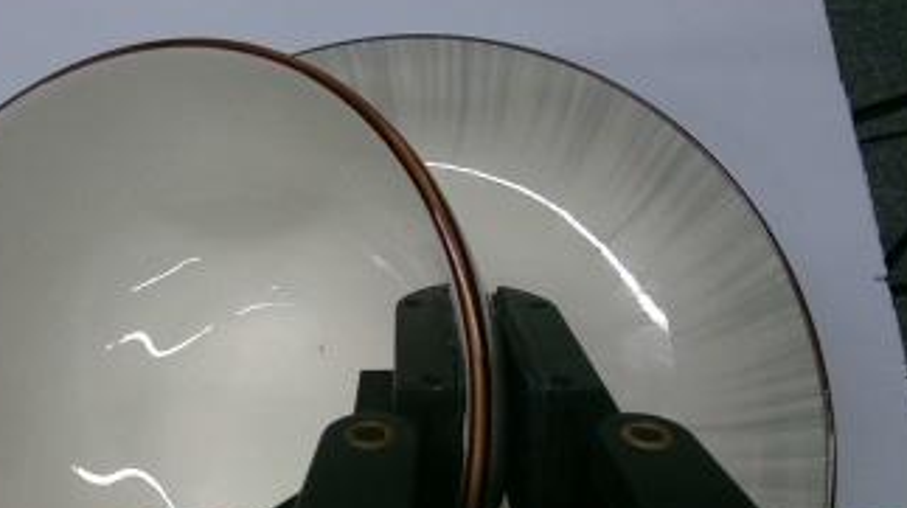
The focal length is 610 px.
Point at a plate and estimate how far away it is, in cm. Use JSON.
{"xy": [610, 223], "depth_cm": 15.0}
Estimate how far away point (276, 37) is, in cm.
20.5
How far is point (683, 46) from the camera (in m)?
0.173
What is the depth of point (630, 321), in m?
0.143
